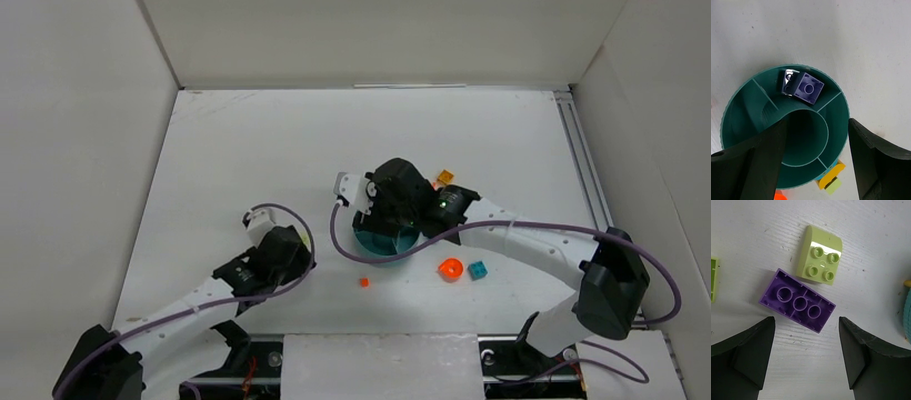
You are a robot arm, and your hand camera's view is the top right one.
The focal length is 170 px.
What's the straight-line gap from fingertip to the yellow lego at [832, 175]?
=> 196 millimeters
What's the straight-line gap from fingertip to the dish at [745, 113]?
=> 125 millimeters
